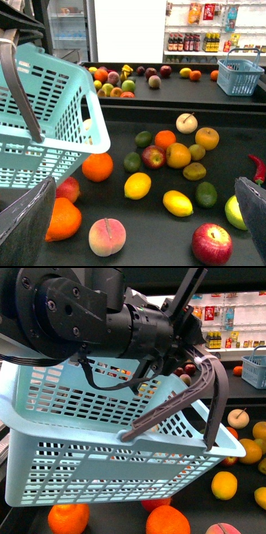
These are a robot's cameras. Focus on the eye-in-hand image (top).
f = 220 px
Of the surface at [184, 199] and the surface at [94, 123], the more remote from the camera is the surface at [184, 199].
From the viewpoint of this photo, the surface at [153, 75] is 156 centimeters away.
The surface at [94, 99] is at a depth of 46 centimeters.
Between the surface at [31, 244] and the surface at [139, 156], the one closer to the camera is the surface at [31, 244].
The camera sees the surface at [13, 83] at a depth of 26 centimeters.
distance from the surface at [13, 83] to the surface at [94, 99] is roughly 21 centimeters
